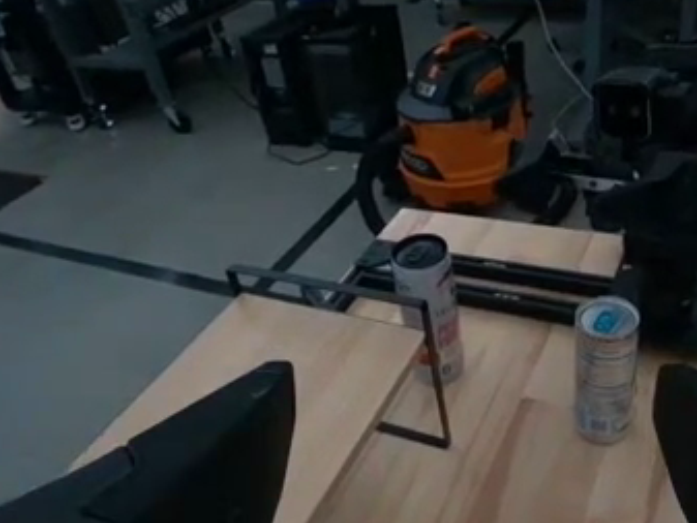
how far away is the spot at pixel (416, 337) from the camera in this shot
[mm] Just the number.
548
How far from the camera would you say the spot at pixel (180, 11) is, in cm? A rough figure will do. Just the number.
403
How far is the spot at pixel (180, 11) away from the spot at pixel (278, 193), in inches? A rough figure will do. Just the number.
64
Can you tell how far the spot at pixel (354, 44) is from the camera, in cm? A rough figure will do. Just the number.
301
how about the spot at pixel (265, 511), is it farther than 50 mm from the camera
yes
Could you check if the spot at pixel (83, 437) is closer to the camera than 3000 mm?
yes
